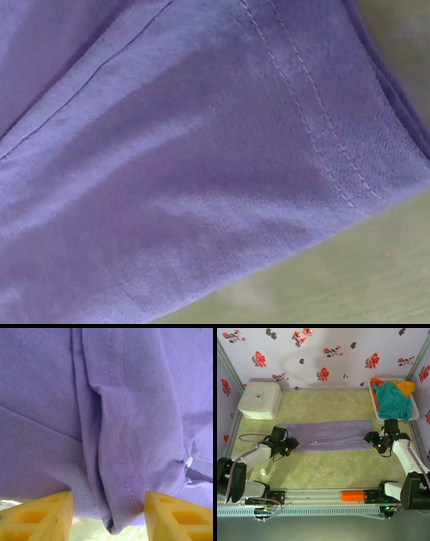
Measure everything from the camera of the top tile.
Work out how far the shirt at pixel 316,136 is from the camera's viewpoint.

About 5.5in

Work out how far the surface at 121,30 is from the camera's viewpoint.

About 6.0in

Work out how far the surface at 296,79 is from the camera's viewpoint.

About 5.6in

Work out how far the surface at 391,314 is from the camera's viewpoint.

About 6.1in

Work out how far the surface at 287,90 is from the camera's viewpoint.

About 5.7in

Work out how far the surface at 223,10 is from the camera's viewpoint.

About 5.7in

